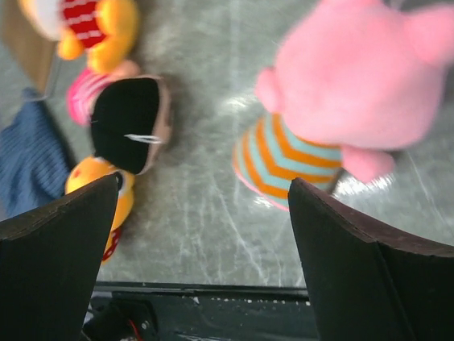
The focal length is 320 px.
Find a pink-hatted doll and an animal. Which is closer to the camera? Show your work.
Pink-hatted doll: pixel (352, 90), depth ≈ 19.6 cm
Animal: pixel (92, 20), depth ≈ 37.4 cm
Depths: 19.6 < 37.4
Closer to the camera: pink-hatted doll
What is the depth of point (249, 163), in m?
0.267
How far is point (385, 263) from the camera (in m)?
0.065
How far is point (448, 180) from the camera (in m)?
0.245
